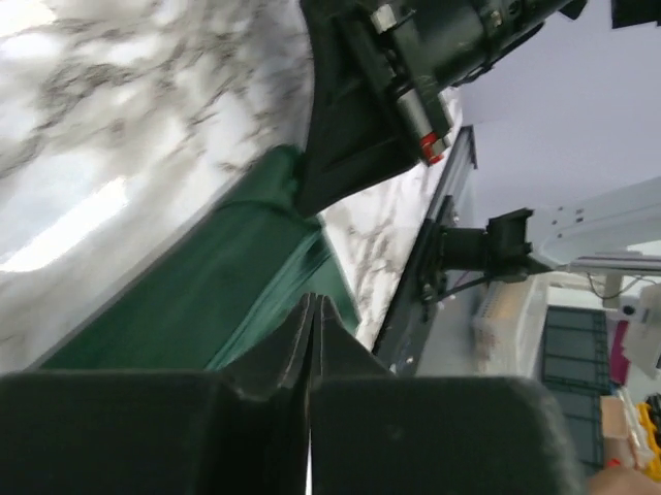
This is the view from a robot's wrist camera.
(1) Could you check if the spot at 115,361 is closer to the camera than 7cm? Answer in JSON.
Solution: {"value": false}
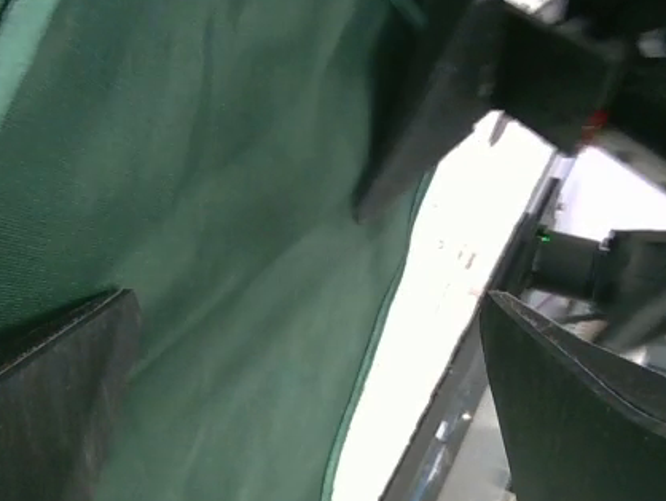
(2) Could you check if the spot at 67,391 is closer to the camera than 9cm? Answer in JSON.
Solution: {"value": false}
